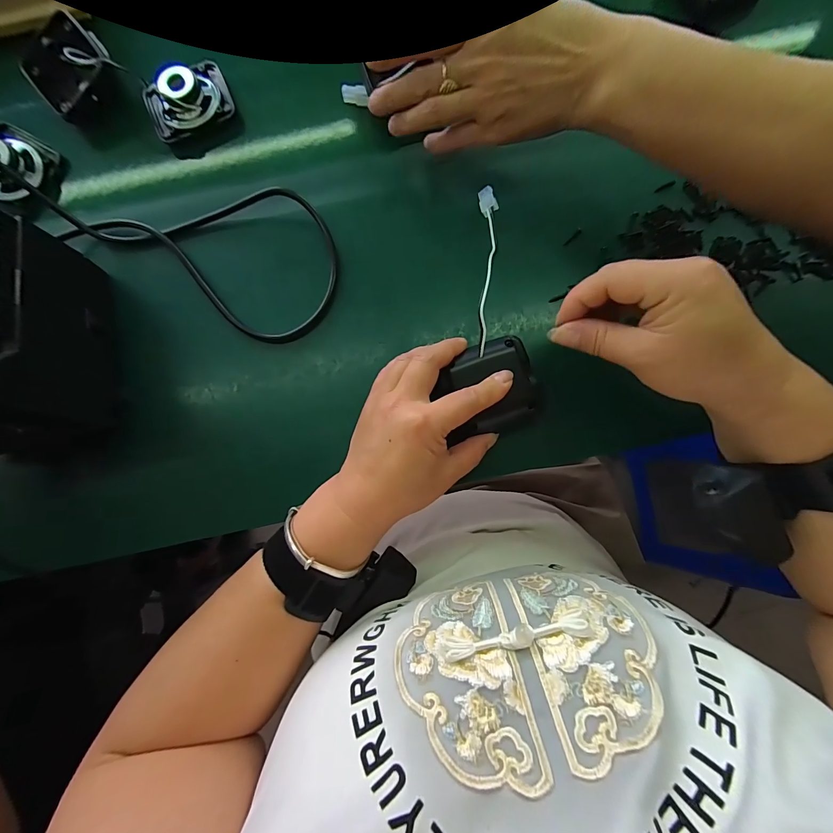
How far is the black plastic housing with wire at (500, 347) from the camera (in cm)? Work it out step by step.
Opposite edges: (480, 190), (530, 419)
Actual size ≈ 17.1 cm
Size in the image = sqrt((530 - 480)^2 + (419 - 190)^2) = 234 px
Focal length ≈ 360 px
Depth = focal length * actual size / size in the image = 360 * 17.1 / 234 = 26.3 cm
